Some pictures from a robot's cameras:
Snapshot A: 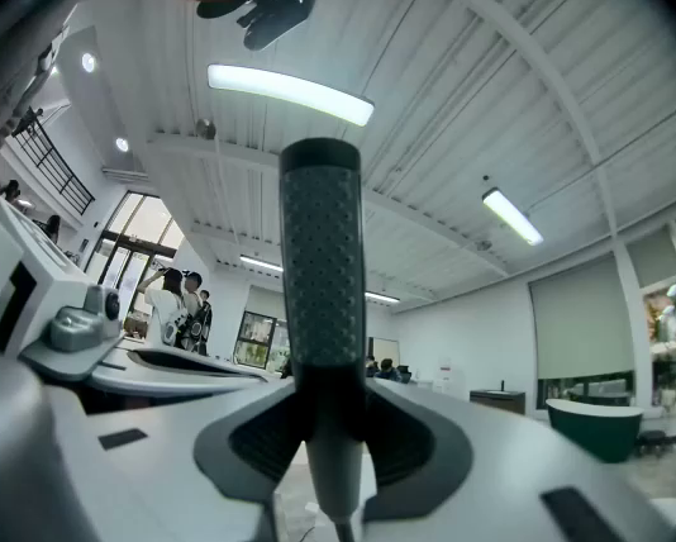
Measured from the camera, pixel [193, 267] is 4.3 m away.
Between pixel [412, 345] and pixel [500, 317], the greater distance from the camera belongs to pixel [412, 345].
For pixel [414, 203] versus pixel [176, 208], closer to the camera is pixel [414, 203].
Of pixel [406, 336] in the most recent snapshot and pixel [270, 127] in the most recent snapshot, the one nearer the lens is pixel [270, 127] in the most recent snapshot.
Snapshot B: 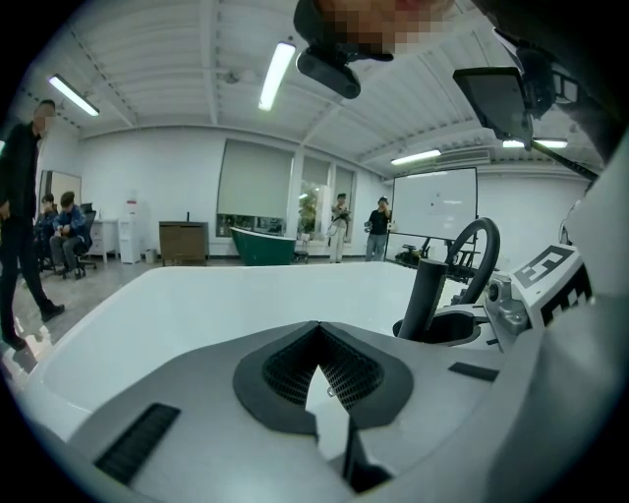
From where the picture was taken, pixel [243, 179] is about 2.7 m away.
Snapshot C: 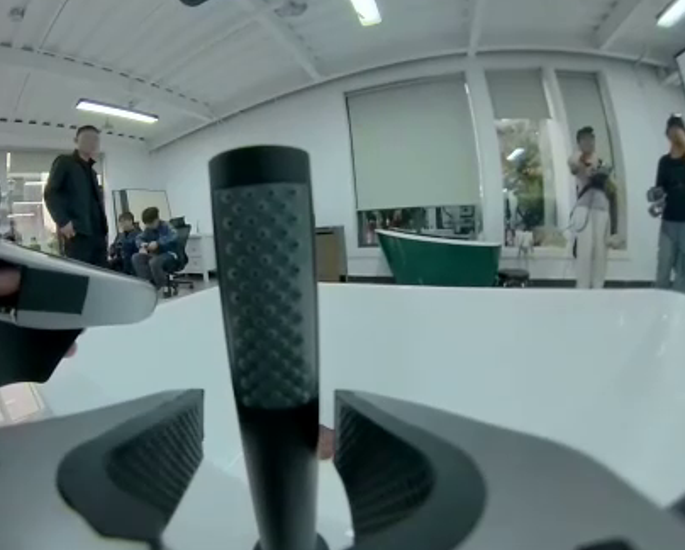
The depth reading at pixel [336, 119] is 3.0 m.
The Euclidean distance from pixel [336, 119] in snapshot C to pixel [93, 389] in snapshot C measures 3.5 m.
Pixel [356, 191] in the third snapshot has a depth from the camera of 3.2 m.
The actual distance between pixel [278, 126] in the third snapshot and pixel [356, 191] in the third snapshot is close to 1.4 m.
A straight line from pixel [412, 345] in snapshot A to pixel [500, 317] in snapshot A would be 2.3 m long.
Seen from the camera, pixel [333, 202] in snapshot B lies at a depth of 3.7 m.
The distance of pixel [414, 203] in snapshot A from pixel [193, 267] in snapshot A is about 5.2 m.
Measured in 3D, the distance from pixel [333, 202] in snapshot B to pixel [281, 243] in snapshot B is 2.0 m.
